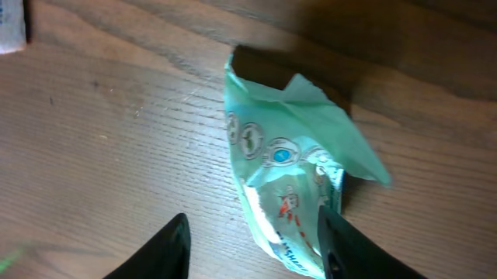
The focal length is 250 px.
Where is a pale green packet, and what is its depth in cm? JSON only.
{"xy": [297, 142], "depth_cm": 10.2}
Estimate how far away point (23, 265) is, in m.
0.27
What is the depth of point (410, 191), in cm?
13.4
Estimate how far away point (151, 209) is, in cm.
18.3
